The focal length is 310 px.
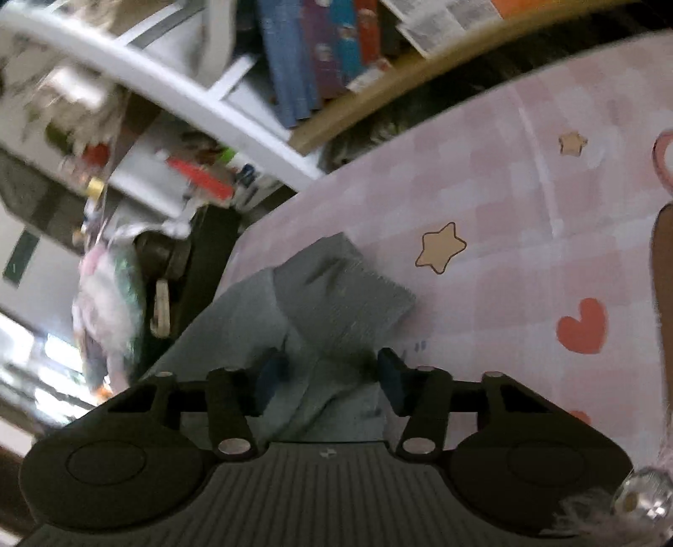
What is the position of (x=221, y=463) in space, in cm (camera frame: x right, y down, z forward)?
(-2.0, 3.5, 5.0)

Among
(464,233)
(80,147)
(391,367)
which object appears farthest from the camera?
(80,147)

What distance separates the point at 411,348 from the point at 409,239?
7.8cm

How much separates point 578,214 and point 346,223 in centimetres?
19.4

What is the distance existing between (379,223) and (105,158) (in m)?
0.590

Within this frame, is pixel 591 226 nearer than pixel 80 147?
Yes

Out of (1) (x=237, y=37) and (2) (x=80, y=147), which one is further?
(2) (x=80, y=147)

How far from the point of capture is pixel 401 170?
0.818 ft

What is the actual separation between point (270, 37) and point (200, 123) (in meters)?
0.133

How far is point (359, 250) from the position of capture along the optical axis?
24.5 centimetres

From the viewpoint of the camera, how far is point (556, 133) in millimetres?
140

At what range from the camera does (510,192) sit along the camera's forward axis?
0.512ft

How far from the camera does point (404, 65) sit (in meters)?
0.247

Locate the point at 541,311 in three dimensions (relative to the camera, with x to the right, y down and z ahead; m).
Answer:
(0.098, 0.014, 0.118)

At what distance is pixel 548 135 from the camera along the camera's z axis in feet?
0.475

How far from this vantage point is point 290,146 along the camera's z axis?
1.257ft

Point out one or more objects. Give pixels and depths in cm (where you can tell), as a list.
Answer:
- yellow star [440, 248]: 18.3 cm
- red heart [583, 326]: 9.9 cm
- ribbed cuff [349, 294]

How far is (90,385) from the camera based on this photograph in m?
0.493
